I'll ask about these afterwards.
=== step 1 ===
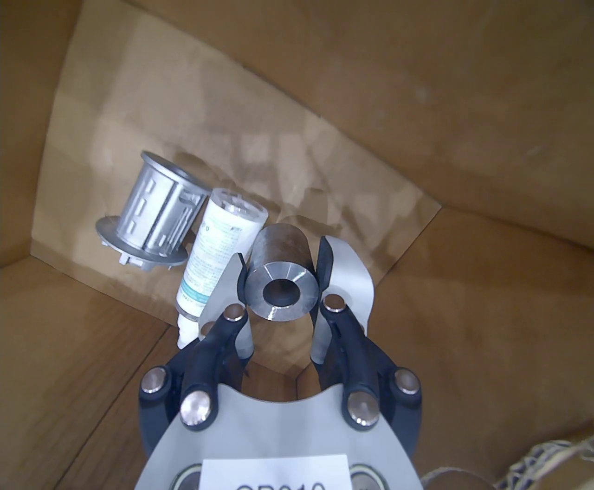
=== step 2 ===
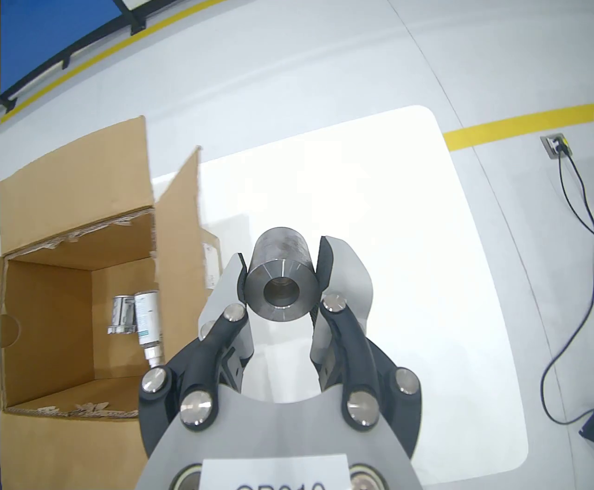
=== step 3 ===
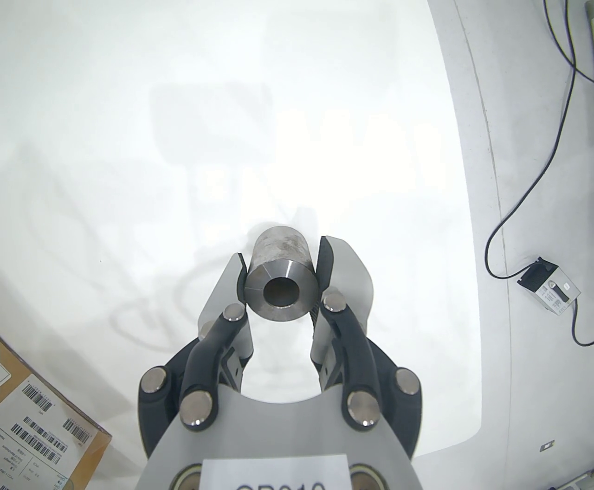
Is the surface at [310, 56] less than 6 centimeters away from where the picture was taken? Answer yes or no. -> No.
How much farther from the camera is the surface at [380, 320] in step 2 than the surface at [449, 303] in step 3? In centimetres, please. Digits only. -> 16.5
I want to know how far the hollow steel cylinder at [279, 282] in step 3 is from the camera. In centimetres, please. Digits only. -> 10.5
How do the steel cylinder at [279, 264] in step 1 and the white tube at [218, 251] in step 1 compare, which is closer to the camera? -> steel cylinder
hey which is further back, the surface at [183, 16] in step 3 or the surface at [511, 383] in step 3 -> surface at [511, 383] in step 3
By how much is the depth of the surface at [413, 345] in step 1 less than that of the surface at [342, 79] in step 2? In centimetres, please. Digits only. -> 102.7
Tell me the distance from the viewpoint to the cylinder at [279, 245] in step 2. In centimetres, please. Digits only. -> 11.6
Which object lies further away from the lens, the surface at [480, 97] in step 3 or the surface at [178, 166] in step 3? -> surface at [480, 97] in step 3
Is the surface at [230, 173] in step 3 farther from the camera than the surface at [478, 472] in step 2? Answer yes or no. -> No.
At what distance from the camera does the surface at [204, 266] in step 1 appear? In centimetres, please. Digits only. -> 14.6
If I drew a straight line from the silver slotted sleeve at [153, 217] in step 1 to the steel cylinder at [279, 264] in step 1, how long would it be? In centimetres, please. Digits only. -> 8.3
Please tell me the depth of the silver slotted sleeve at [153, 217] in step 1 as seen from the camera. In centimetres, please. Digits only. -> 12.7
